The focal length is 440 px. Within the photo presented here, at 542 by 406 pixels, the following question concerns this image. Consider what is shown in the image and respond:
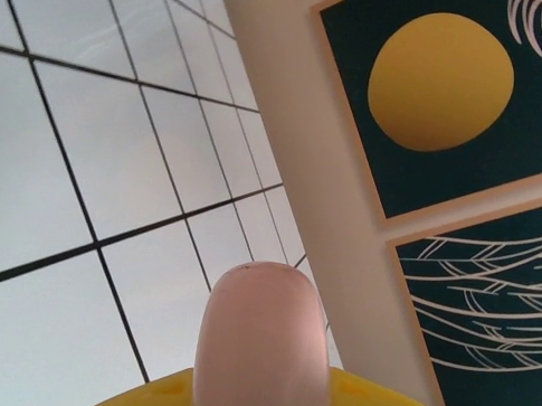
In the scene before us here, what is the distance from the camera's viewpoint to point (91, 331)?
0.20 m

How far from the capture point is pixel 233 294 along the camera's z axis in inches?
2.62

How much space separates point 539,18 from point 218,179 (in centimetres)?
46.3

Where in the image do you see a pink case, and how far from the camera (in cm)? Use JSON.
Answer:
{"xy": [260, 374], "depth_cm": 5.7}

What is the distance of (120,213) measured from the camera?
24.8cm

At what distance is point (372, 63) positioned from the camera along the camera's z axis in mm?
626

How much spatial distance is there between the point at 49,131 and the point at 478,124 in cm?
54.7

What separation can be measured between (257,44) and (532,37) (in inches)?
14.08

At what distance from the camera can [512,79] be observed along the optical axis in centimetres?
58.3

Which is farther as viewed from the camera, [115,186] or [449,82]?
[449,82]

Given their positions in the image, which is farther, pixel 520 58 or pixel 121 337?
pixel 520 58

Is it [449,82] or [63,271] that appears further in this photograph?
[449,82]

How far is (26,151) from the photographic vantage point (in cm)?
19.8

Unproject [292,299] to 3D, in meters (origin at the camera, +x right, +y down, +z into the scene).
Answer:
(0.003, 0.015, 0.067)

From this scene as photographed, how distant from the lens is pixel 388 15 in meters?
0.61

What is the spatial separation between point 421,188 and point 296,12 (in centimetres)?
30.5

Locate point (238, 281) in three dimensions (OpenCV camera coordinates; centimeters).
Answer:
(-0.5, 1.3, 7.0)

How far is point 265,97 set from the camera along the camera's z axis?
2.185 feet
